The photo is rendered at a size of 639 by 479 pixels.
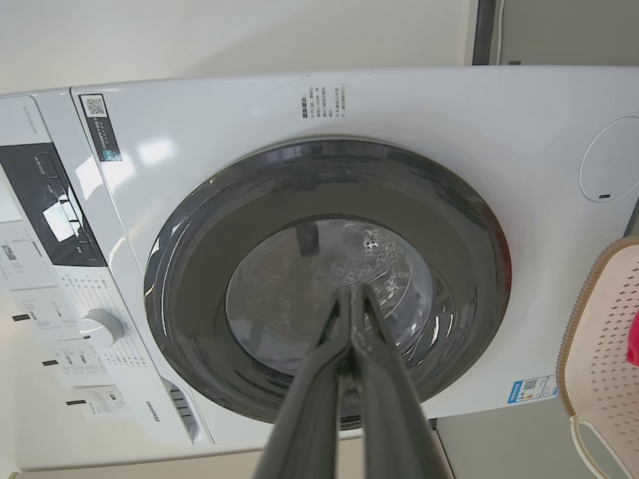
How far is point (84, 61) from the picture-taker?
0.80 meters

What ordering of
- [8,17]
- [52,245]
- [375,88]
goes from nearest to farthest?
[375,88]
[52,245]
[8,17]

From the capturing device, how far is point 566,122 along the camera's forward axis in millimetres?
410

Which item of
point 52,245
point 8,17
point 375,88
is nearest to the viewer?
point 375,88

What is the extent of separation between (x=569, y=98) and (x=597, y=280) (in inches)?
9.39

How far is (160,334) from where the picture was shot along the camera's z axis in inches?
18.00

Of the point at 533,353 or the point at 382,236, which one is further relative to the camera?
the point at 533,353

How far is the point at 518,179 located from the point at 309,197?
291 millimetres

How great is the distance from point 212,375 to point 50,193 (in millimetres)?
325

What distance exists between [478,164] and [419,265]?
0.16m

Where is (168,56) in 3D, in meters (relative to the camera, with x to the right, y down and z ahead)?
(-0.347, -0.420, 0.813)

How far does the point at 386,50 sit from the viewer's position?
85.3 cm

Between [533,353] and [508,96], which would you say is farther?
[533,353]

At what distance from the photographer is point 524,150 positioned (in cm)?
42.1

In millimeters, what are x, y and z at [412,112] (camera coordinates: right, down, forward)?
(110, -149, 390)

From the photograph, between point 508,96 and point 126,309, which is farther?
point 126,309

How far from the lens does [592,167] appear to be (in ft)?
1.43

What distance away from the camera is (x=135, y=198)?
0.43 m

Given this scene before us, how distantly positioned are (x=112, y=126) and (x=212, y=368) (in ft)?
1.14

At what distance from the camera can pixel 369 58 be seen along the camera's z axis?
0.85 m

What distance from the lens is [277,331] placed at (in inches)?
20.94

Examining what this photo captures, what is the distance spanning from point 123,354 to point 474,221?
23.10 inches

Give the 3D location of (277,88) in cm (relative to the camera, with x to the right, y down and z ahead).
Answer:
(-4.5, -16.3, 37.4)
